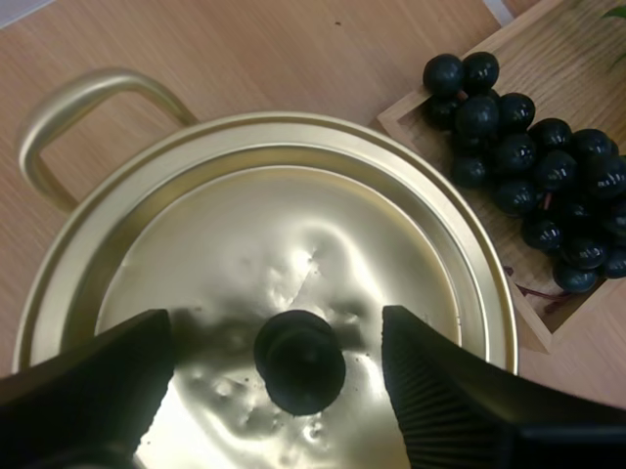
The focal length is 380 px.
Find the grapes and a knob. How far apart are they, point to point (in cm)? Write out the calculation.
Grapes: pixel (528, 156), depth ≈ 18.5 cm
Knob: pixel (298, 360), depth ≈ 10.5 cm
Offset in the image plane ≈ 13.0 cm
Depth offset = 18.5 - 10.5 = 8.0 cm
Distance = sqrt(offset in the image plane^2 + depth offset^2) = sqrt(13.0^2 + 8.0^2) = 15.3 cm
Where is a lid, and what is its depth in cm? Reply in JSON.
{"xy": [292, 235], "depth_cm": 13.7}
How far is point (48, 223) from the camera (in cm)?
18.6
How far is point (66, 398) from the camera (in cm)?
7.1
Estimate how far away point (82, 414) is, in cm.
7.6
